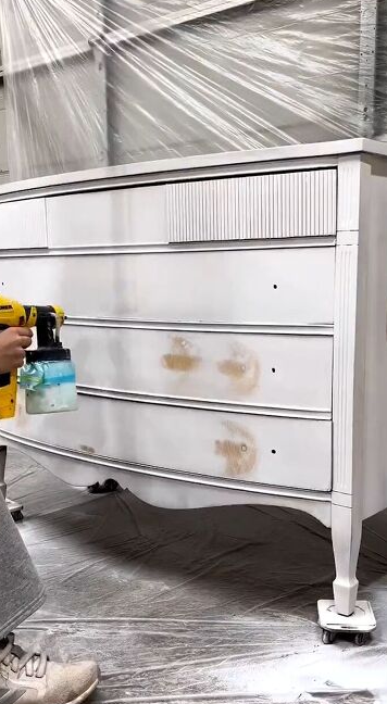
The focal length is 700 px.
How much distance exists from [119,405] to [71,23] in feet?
4.53

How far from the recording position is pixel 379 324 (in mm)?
1289

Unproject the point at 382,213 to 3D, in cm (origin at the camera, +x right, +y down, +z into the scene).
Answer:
(34, -25, 126)

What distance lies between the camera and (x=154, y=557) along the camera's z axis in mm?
1693

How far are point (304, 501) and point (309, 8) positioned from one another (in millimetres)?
1360

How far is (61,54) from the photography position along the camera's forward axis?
2.26m

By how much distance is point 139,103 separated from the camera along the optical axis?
84.1 inches

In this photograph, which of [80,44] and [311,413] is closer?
[311,413]

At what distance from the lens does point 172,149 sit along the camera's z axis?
2.07 m

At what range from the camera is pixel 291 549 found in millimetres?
1715

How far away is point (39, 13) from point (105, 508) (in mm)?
1614

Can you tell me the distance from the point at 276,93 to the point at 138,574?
1295mm

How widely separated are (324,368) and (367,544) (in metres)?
0.70

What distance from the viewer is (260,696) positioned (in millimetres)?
1102

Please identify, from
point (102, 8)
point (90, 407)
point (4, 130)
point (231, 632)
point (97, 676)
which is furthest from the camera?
point (4, 130)

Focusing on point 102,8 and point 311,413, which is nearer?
point 311,413

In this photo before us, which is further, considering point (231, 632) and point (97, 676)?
point (231, 632)

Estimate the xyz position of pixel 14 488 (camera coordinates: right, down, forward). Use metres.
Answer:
(-0.60, 0.46, 2.31)

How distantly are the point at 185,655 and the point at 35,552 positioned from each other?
0.65 m

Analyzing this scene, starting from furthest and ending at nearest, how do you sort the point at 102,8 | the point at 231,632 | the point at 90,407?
1. the point at 102,8
2. the point at 90,407
3. the point at 231,632

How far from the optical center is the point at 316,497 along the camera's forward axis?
128 cm

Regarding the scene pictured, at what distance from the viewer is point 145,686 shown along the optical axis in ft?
3.74

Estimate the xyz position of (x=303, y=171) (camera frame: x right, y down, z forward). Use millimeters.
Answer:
(192, -314, 1235)
